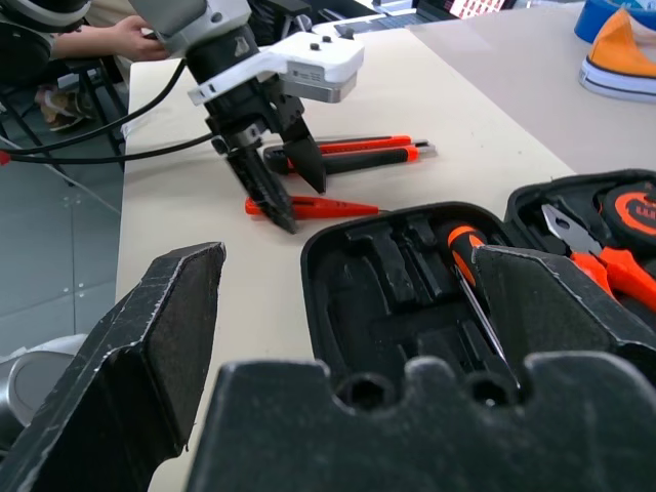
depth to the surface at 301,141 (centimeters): 33
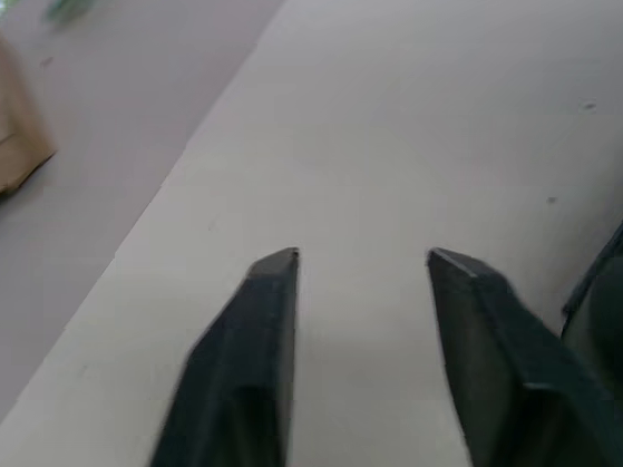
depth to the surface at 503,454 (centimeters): 7
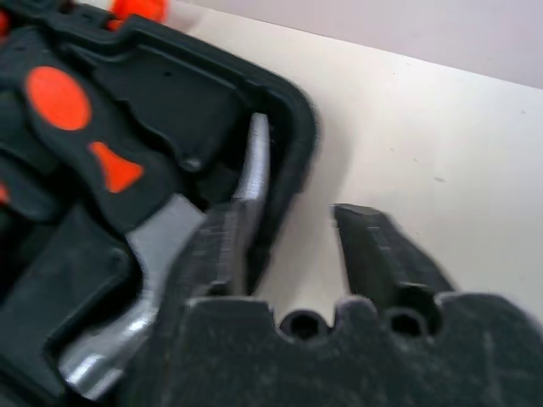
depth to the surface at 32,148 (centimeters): 14
